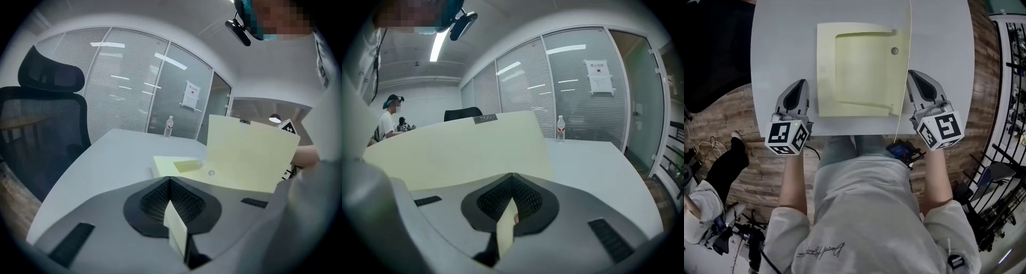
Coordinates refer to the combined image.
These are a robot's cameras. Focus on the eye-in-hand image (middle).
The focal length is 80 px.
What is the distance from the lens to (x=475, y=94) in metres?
2.061

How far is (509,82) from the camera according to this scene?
1.382 m

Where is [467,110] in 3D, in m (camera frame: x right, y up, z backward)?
(-0.441, 0.230, -0.679)

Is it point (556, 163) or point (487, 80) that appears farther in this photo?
point (487, 80)

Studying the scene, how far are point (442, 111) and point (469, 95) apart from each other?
1119 mm

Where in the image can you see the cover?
(465, 152)

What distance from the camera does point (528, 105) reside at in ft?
4.283

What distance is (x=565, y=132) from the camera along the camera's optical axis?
3.522ft

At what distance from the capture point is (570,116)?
0.976 meters

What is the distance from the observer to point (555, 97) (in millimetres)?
1026

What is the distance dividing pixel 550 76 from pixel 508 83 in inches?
30.17

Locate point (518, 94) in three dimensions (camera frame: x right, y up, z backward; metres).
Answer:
(0.083, 0.709, -1.346)

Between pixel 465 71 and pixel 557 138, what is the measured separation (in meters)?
3.446

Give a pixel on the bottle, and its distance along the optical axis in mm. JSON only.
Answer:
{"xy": [560, 127], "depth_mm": 575}

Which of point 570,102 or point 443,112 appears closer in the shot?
point 570,102

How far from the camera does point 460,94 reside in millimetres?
2624

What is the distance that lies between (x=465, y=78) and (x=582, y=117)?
342.5 centimetres

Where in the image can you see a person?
(390, 119)

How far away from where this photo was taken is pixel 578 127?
3.116 feet

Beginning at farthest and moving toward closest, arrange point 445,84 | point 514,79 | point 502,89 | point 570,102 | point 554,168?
point 445,84
point 502,89
point 514,79
point 570,102
point 554,168
